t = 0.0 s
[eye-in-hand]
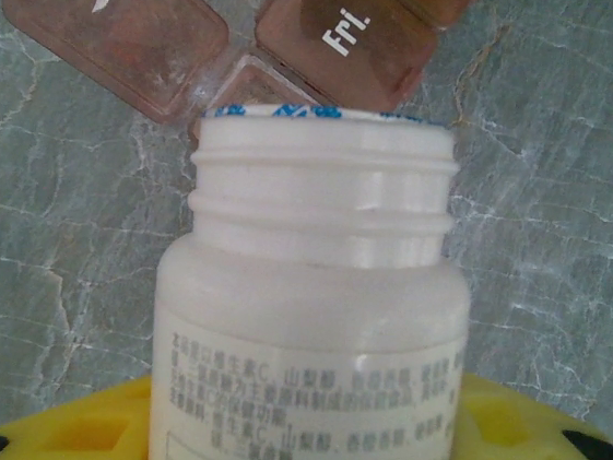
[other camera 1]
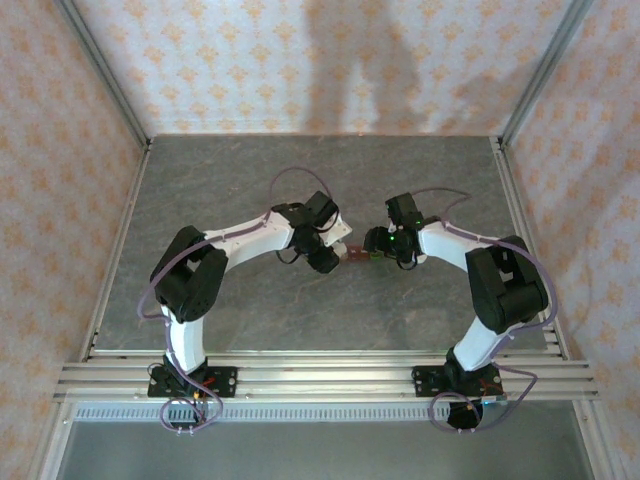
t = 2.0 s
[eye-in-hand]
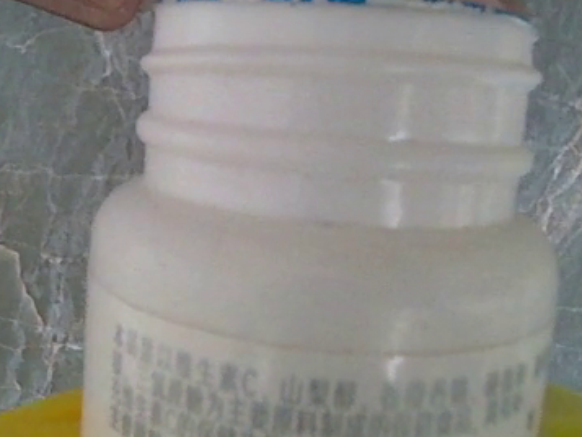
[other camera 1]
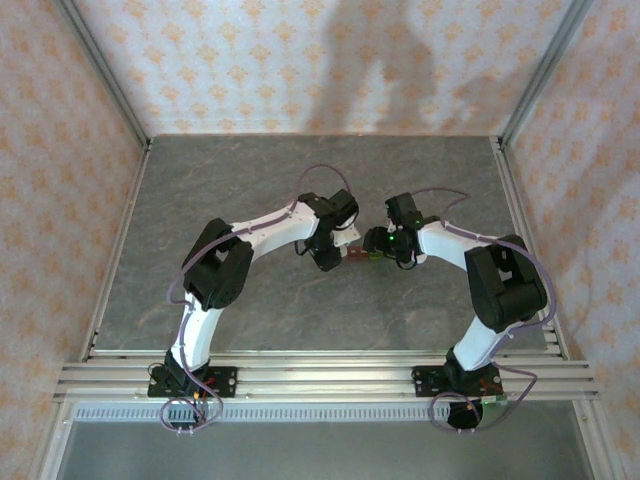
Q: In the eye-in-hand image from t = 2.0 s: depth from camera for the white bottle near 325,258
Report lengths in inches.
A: About 2.0 inches.
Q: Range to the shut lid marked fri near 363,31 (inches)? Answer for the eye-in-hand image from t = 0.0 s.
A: About 4.0 inches.
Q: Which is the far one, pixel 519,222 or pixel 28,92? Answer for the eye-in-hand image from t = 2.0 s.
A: Pixel 28,92.
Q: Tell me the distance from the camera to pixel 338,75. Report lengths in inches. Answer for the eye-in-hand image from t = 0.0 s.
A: About 4.0 inches.
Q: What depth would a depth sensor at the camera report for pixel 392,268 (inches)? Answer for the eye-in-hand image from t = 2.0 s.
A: About 2.0 inches.
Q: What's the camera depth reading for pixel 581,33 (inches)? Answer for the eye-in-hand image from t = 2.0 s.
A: About 3.8 inches.
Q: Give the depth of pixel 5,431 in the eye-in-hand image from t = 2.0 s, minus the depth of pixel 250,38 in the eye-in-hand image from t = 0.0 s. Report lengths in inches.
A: -1.8 inches.
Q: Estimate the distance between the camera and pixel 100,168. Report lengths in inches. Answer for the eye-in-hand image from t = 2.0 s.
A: About 4.3 inches.
